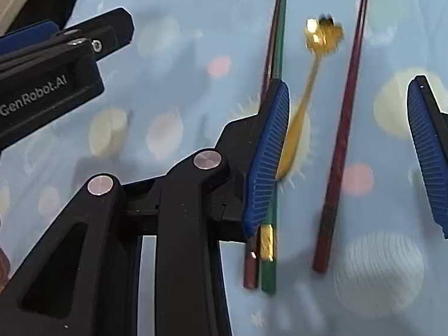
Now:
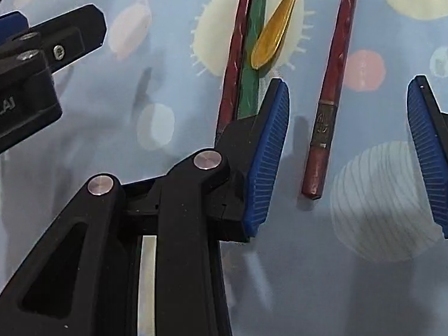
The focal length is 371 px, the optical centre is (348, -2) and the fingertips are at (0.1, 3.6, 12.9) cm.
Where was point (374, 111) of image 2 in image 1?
[368, 209]
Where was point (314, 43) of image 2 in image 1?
[319, 157]
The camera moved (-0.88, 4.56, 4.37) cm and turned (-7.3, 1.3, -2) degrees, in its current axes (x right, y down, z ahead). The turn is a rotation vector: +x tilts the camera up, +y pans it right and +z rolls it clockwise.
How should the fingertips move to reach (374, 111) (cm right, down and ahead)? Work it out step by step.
Match in image 1: (368, 209)
Lens distortion: too large to triangulate
Depth ≈ 14.5 cm
Right of the camera ≈ 1.1 cm
Down from the camera ≈ 4.6 cm
Offset = (right, down, depth) − fingertips = (1.1, 4.6, 14.5) − (0.1, 3.6, 12.9) = (1.0, 1.0, 1.6) cm
If I closed now, would that point be between the fingertips? maybe
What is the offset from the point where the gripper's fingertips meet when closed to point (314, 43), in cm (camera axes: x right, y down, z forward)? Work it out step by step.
Match in image 1: (319, 157)
Lens distortion: too large to triangulate
Depth ≈ 17.0 cm
Right of the camera = (x − centre x) × depth / focal length = (314 − 348) × 17.0 / 371 = -1.6 cm
Down from the camera = (y − centre y) × depth / focal length = (43 − (-2)) × 17.0 / 371 = 2.1 cm
Offset = (right, down, depth) − fingertips = (-1.6, 2.1, 17.0) − (0.1, 3.6, 12.9) = (-1.7, -1.5, 4.1) cm
If I closed now, would that point be between the fingertips? no
